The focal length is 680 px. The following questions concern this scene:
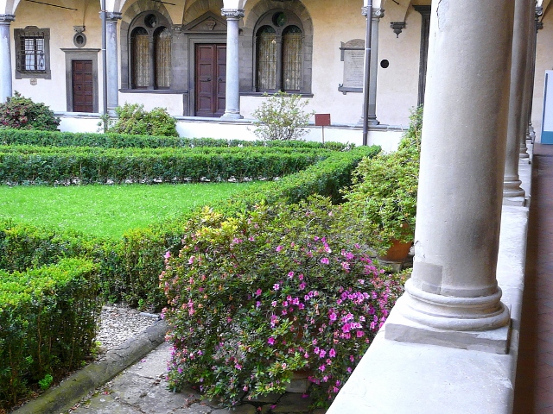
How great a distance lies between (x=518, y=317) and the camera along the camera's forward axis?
294 centimetres

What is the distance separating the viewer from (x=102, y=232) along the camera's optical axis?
715 centimetres

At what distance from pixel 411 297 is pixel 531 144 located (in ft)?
35.2

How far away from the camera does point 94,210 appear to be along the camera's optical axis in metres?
8.55

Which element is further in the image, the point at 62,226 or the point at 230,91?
the point at 230,91

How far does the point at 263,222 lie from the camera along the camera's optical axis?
4102 mm

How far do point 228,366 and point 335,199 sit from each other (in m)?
6.13

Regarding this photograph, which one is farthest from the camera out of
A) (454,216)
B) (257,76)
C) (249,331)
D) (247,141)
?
(257,76)

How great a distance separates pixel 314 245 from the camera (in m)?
3.86

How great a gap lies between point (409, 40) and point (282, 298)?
15.4m

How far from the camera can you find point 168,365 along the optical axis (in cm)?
413

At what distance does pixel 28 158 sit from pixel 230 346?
8.08m

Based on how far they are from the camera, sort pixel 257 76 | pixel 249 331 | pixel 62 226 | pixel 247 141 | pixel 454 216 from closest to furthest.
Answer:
pixel 454 216 → pixel 249 331 → pixel 62 226 → pixel 247 141 → pixel 257 76

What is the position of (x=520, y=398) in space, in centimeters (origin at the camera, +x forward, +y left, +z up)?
(290, -103, -81)

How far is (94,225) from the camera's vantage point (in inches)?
296

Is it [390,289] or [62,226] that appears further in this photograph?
[62,226]

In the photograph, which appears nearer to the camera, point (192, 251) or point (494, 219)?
point (494, 219)

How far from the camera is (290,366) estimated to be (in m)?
3.48

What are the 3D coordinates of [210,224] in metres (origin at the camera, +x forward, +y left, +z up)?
(4.38, 0.42, -0.11)

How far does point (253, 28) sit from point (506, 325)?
17577 millimetres

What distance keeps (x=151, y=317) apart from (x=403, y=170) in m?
2.73

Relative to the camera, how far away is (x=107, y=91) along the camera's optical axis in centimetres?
1742

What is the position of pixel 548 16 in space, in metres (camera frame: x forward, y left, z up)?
(16.62, -6.61, 4.63)
